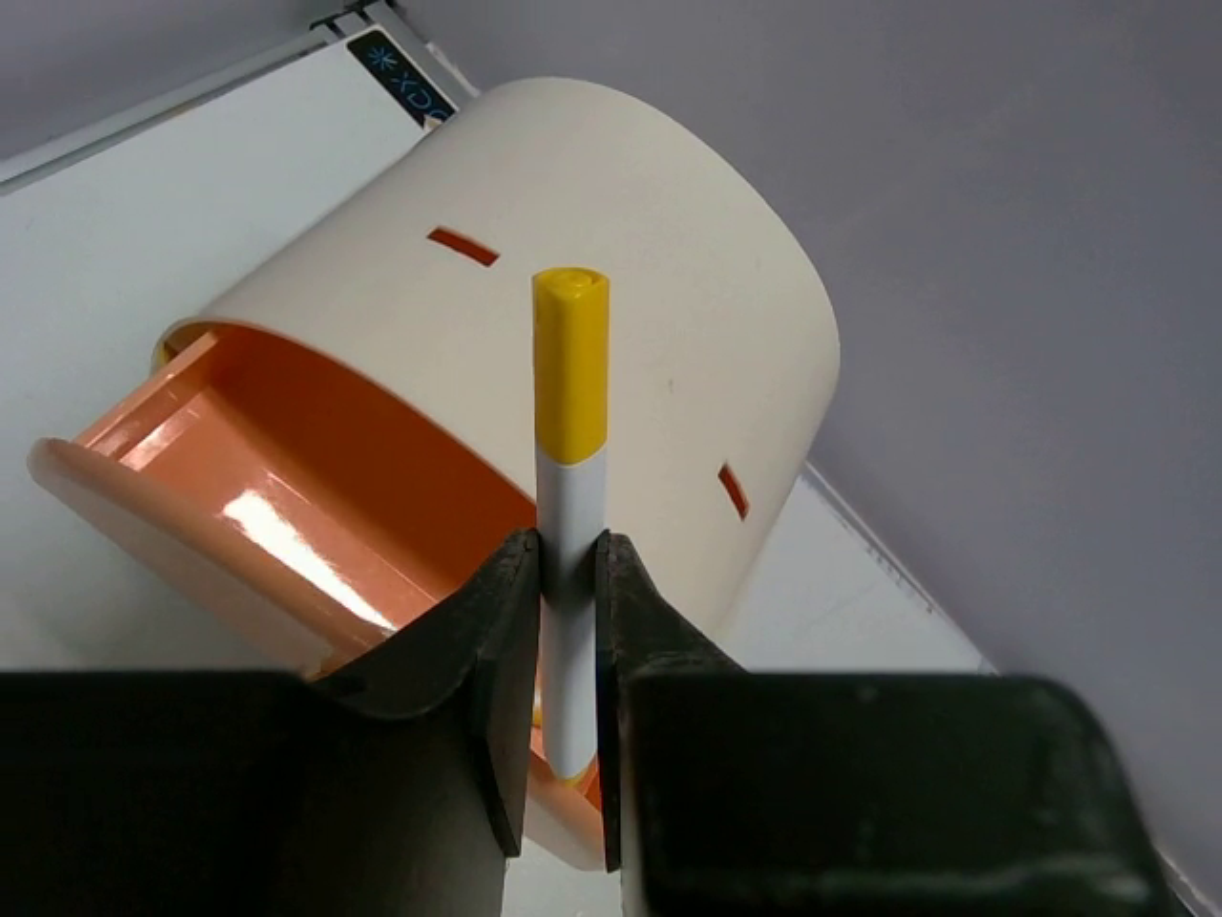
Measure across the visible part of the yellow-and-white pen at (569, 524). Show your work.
Actual size ~ 1.2 cm
Edges: (537, 524), (604, 524)
Apparent size = 604 - 537 = 67 px
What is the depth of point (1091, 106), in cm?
37.0
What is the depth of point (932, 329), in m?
0.496
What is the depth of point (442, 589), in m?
0.257
